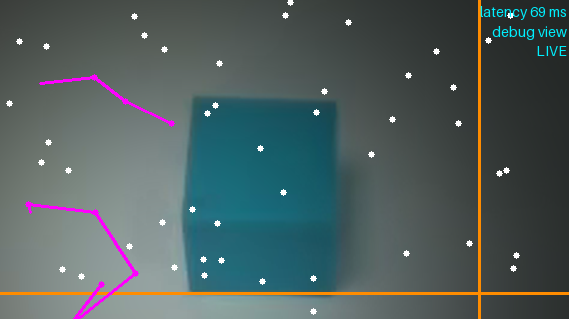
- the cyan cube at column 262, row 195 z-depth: 0.337 m.
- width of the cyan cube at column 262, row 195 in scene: 0.043 m.
